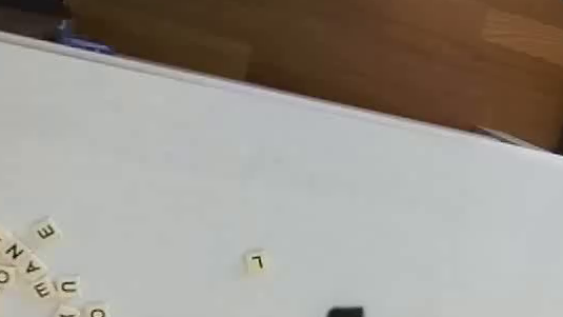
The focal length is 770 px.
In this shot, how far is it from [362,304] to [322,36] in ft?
2.26

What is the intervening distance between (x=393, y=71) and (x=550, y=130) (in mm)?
311

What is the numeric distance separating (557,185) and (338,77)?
0.67 meters

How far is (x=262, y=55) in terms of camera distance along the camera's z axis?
1.33 meters

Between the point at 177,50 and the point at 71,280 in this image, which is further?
the point at 177,50

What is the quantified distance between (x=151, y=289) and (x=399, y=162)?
0.814 feet

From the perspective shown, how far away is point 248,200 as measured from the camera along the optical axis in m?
0.70

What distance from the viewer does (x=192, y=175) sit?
0.70 meters

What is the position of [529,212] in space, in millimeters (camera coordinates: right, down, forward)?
(236, 50, 712)

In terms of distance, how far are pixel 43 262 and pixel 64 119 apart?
124 millimetres

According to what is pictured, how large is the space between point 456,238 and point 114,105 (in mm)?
321

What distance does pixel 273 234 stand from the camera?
70.7 cm

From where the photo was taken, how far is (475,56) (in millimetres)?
1331

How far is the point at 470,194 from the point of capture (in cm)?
70.7

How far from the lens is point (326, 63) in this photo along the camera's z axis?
4.361 ft

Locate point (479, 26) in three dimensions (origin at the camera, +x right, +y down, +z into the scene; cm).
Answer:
(34.0, -22.8, 132.3)

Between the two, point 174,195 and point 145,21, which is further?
point 145,21

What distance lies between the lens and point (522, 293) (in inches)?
28.58

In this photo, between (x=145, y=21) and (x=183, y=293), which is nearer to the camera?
(x=183, y=293)

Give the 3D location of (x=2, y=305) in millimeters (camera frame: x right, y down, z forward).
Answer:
(-234, 128, 709)

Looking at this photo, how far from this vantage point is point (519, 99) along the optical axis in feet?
4.42
